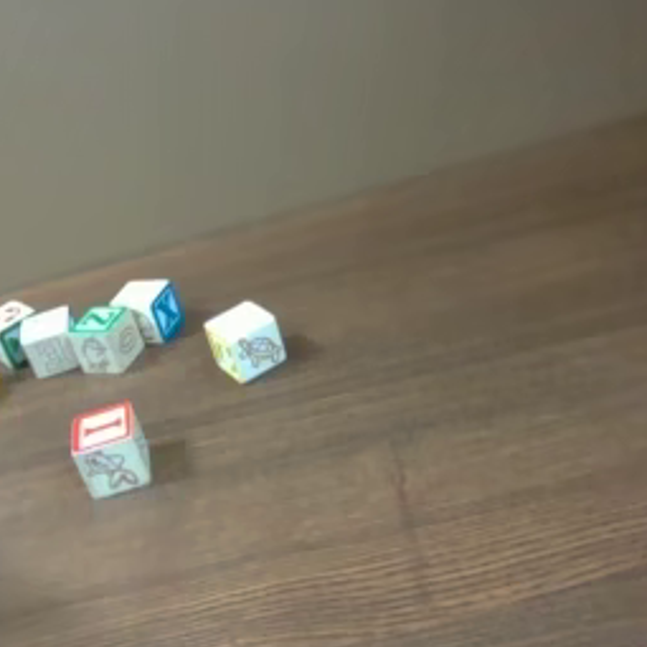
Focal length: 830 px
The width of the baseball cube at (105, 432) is 3 cm.
